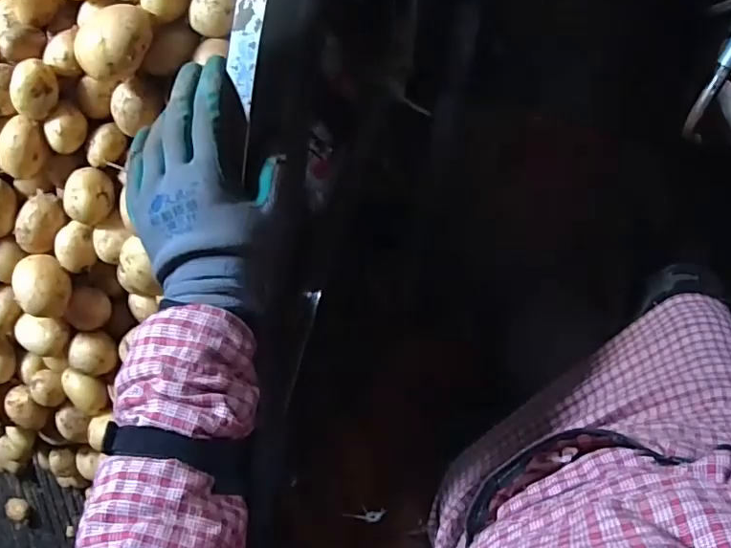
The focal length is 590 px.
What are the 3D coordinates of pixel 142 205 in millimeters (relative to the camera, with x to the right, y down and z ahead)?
(-155, -52, 390)

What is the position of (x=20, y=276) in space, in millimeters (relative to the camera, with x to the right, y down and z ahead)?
(-305, -12, 458)

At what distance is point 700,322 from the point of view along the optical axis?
0.574 meters

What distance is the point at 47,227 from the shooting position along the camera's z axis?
1.532ft

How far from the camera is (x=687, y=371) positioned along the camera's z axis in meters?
0.528

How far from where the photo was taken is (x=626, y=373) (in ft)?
1.944

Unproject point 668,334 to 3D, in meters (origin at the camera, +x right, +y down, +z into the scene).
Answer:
(0.333, 0.058, 0.590)

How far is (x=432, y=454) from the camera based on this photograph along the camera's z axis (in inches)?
41.68

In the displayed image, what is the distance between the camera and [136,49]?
0.380 meters

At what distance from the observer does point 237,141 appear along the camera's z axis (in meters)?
0.392

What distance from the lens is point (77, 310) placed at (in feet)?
1.629

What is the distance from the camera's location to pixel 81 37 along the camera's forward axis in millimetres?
380
